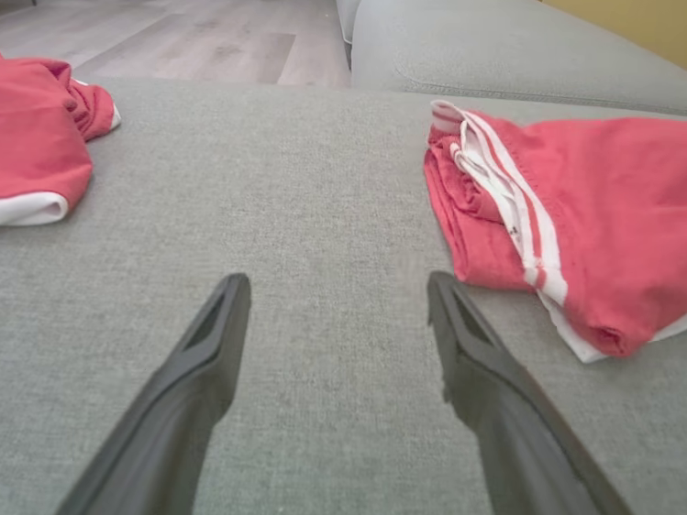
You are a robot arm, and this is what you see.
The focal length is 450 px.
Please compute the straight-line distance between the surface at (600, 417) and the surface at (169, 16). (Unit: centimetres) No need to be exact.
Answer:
Approximately 273 centimeters
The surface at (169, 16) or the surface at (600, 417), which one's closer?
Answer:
The surface at (600, 417)
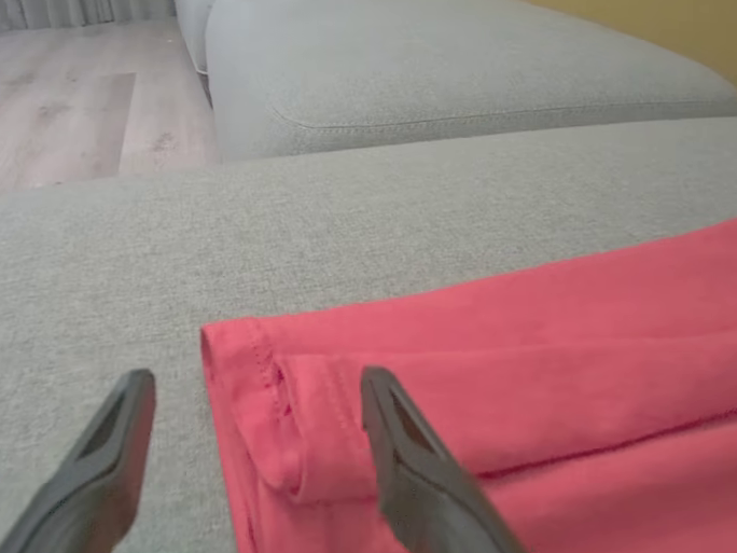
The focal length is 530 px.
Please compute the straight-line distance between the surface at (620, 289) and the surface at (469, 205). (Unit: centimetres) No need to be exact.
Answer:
Approximately 9 centimeters
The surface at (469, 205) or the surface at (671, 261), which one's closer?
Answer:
The surface at (671, 261)
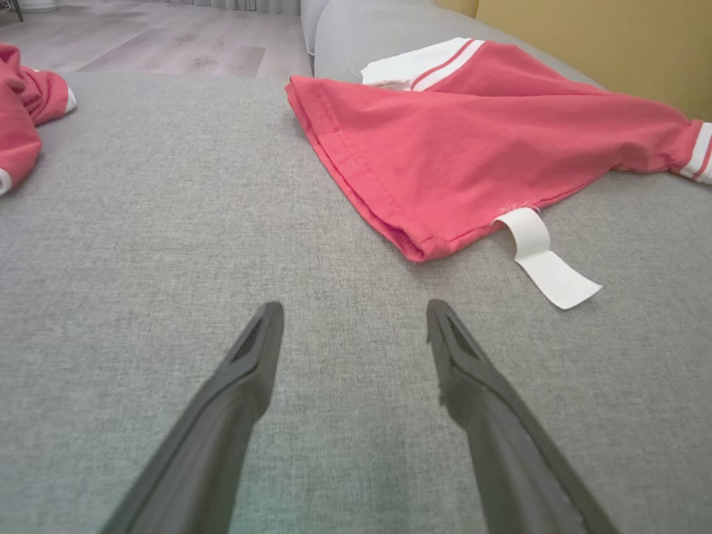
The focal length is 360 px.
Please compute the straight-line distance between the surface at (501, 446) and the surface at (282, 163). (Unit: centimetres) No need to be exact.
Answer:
Approximately 20 centimeters
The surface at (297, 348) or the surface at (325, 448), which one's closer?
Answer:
The surface at (325, 448)
